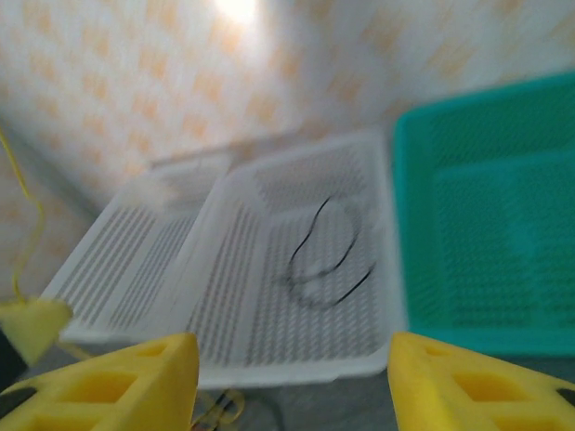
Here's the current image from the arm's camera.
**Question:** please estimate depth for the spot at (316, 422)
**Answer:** 0.387 m

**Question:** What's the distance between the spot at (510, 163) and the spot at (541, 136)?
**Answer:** 0.050 m

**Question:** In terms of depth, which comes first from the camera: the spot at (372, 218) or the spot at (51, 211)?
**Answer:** the spot at (372, 218)

